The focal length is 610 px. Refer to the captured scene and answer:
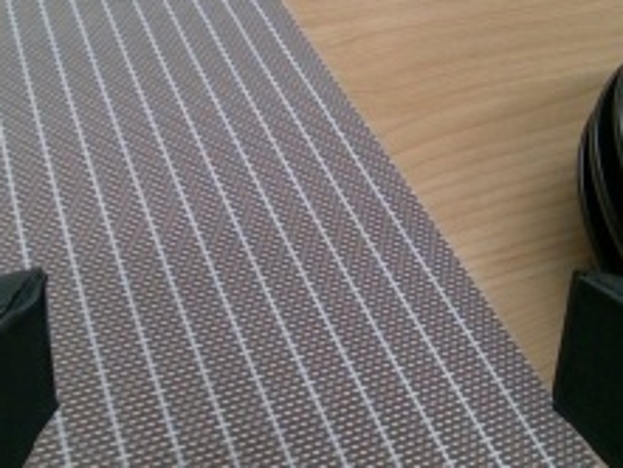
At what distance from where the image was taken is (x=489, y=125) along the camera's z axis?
0.797 ft

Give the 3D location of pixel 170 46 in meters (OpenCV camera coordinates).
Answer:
(-0.056, -0.074, 0.241)

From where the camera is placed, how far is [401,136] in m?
0.230

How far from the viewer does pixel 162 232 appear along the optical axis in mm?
183

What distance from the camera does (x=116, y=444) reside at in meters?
0.141

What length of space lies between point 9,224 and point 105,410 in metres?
0.068

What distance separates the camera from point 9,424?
0.250 ft

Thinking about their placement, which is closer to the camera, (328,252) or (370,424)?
(370,424)

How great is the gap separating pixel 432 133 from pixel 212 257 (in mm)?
101

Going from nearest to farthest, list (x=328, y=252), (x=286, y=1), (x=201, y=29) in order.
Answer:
(x=328, y=252) → (x=201, y=29) → (x=286, y=1)

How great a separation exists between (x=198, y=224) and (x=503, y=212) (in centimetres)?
10.2

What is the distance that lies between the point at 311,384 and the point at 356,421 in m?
0.015

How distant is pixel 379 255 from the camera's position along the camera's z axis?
0.192m

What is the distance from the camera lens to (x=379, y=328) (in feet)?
0.575

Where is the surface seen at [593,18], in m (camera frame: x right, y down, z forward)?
(0.133, -0.102, 0.310)

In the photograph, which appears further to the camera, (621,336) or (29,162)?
(29,162)

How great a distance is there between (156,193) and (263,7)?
0.386ft

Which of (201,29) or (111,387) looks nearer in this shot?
(111,387)

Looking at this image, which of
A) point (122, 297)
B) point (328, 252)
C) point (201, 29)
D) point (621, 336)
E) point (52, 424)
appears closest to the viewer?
point (621, 336)

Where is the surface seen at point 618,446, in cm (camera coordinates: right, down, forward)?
(4.2, 3.0, 8.8)

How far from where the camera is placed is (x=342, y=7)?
279mm

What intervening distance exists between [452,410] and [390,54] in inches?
6.15

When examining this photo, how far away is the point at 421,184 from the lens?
21.6cm
